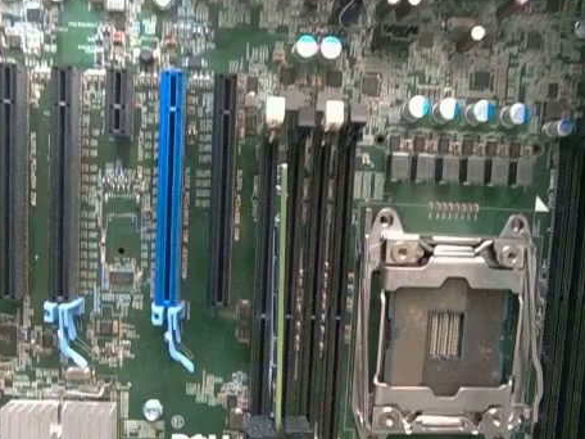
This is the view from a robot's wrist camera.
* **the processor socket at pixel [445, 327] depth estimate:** 21.7 centimetres
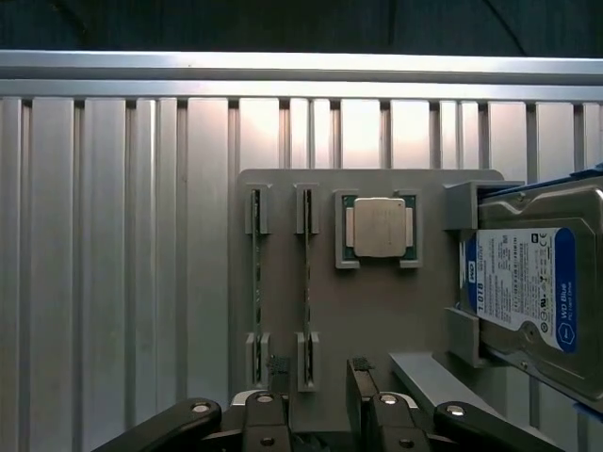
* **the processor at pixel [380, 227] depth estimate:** 27.0 centimetres
